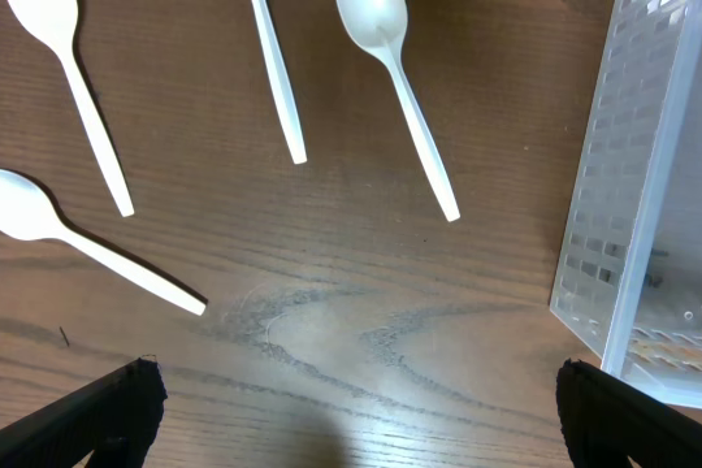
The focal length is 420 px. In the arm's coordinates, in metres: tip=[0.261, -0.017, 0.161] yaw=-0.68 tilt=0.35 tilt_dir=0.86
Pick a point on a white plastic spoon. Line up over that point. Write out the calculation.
White plastic spoon: pixel (12, 202)
Spot straight below the gripper: (351, 259)
Offset right in the image ≈ -0.214 m
Offset up in the image ≈ 0.035 m
Image right, in the arm's axes = (cos(yaw), sin(yaw)) = (cos(-0.68), sin(-0.68)) = (0.778, -0.629)
Image up, in the arm's axes = (-sin(yaw), cos(yaw)) = (0.629, 0.778)
Move = offset right × image right + offset up × image up = -0.214 × (0.778, -0.629) + 0.035 × (0.629, 0.778) = (-0.144, 0.162) m
New position = tip + move = (0.261, -0.017) + (-0.144, 0.162) = (0.117, 0.145) m
Length of the move = √((-0.144)² + 0.162²) = 0.217 m
Lined up before the move (within 0.02 m)? 0.217 ≥ 0.02, so no
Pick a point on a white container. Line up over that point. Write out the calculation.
White container: pixel (659, 294)
Spot straight below the gripper: (351, 259)
Offset right in the image ≈ 0.198 m
Offset up in the image ≈ -0.021 m
Image right, in the arm's axes = (cos(yaw), sin(yaw)) = (cos(-0.68), sin(-0.68)) = (0.778, -0.629)
Image up, in the arm's axes = (-sin(yaw), cos(yaw)) = (0.629, 0.778)
Move = offset right × image right + offset up × image up = 0.198 × (0.778, -0.629) + (-0.021) × (0.629, 0.778) = (0.141, -0.141) m
New position = tip + move = (0.261, -0.017) + (0.141, -0.141) = (0.402, -0.158) m
Length of the move = √(0.141² + (-0.141)²) = 0.199 m
Lined up before the move (within 0.02 m)? 0.199 ≥ 0.02, so no
